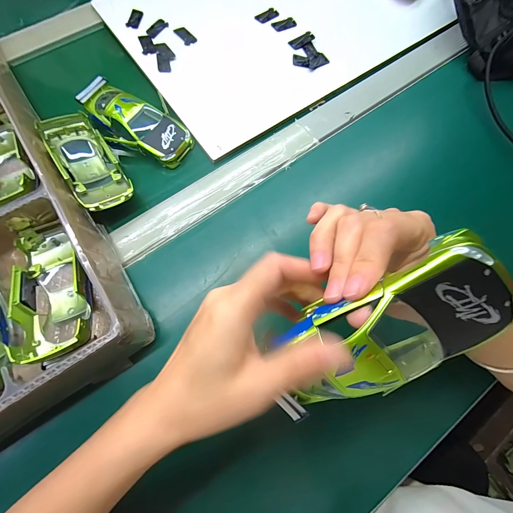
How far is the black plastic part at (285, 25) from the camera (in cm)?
36.6
